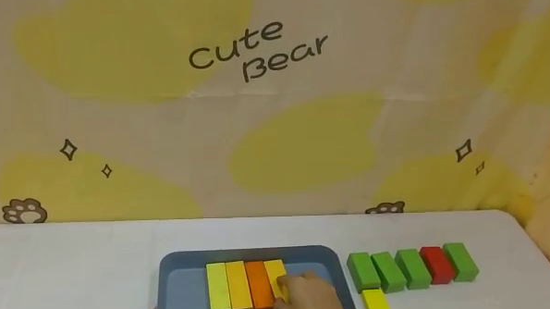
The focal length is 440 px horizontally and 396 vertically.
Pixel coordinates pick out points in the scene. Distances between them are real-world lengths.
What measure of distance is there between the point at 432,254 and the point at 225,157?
36.8 cm

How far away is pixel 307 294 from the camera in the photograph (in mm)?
547

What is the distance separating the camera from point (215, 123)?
2.115 feet

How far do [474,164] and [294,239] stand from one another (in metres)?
0.344

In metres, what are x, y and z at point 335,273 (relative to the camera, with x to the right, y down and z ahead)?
(0.090, 0.201, 0.673)

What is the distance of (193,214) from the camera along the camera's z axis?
76.3 centimetres

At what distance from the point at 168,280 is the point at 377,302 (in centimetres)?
31.0

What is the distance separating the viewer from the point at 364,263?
690 millimetres

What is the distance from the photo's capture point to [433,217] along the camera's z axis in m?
0.816

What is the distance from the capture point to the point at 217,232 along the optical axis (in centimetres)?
73.4

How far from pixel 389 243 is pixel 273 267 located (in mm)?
200

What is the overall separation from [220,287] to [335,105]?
13.49 inches

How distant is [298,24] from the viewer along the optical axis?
1.868 ft

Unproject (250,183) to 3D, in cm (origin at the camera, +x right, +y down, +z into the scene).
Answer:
(-4.1, 5.4, 72.4)

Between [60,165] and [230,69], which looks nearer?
[230,69]

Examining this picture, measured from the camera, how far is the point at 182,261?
2.192 ft

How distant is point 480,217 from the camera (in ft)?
2.717

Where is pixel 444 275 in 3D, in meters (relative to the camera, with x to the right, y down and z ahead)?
(0.255, 0.204, 0.693)

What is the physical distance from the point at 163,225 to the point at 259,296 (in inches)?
9.18
